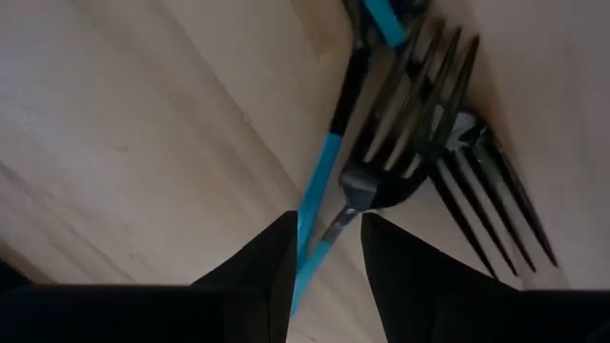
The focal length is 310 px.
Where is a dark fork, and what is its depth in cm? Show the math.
Position in the image: (376, 184)
Endpoints: (349, 156), (414, 190)
Size in pixels = √((414 - 349)² + (190 - 156)²) = 73 px
Real size ≈ 2.4 cm
Depth = focal length · real size / size in pixels = 310 · 2.4 / 73 = 10.2 cm
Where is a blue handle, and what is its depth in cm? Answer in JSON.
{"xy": [306, 272], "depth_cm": 13.4}
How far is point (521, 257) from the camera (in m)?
0.11
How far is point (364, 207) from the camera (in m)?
0.10
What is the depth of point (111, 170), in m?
0.12
